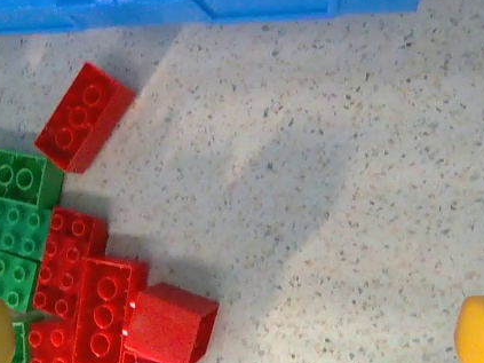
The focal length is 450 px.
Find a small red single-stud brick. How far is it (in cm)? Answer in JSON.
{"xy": [172, 324], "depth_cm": 23.5}
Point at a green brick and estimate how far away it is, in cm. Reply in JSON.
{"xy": [4, 276], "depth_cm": 28.3}
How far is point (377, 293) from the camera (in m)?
0.237
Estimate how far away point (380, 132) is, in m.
0.246
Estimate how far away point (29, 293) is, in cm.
27.6
